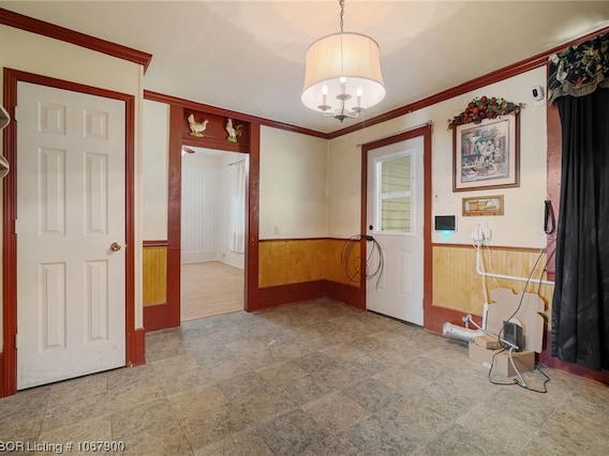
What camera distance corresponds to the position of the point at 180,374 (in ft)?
7.64

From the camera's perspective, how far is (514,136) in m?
2.61

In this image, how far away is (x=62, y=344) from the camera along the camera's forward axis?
2.21 m

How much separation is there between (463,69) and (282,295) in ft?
10.9

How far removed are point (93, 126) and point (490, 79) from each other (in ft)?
11.2

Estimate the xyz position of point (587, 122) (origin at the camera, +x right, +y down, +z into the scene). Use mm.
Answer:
(2054, -767, 2147)

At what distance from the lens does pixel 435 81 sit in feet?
9.52

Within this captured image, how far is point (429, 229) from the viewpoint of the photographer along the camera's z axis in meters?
3.25

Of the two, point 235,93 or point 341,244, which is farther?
point 341,244

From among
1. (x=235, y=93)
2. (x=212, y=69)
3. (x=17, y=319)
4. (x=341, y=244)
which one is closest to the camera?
(x=17, y=319)

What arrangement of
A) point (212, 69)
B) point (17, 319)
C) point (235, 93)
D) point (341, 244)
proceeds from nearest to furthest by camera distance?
1. point (17, 319)
2. point (212, 69)
3. point (235, 93)
4. point (341, 244)

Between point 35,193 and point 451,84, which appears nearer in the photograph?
point 35,193

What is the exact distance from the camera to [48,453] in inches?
60.3

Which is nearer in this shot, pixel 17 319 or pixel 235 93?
pixel 17 319

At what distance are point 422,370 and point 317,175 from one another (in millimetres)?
3068

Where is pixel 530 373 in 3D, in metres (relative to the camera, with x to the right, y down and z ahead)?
(1.77, 1.14, 2.33)

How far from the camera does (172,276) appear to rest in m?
3.37

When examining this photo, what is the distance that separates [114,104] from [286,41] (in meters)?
1.44

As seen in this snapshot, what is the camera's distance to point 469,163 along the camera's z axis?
290 cm

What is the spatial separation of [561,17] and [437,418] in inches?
108

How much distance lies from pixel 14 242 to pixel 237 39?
2.12m

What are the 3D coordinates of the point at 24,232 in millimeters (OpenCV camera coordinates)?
(-1925, 33, 2090)

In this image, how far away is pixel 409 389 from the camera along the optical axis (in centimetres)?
211
